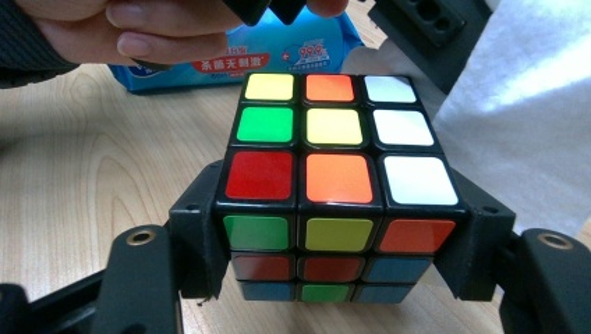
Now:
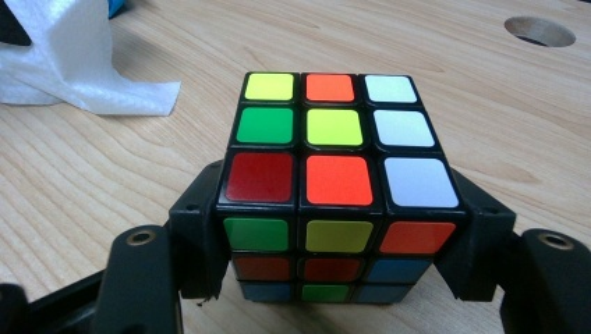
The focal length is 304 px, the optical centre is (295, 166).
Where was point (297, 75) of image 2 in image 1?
on the gripper
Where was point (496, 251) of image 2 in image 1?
on the gripper
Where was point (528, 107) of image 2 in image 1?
out of view
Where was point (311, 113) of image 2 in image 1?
moved
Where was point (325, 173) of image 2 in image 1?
moved
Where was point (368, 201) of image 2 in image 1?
moved
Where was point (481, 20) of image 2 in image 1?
out of view
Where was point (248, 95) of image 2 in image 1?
on the gripper
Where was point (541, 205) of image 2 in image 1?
out of view
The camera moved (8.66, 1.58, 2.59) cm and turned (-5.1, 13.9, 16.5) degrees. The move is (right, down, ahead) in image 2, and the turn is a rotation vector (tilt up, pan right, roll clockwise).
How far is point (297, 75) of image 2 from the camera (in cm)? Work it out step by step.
Same point in image 1: it moves with the camera, so can't triangulate
Depth by eye ≈ 8.9 cm
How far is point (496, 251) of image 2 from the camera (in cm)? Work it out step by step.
Same point in image 1: it moves with the camera, so can't triangulate
Depth by eye ≈ 6.4 cm
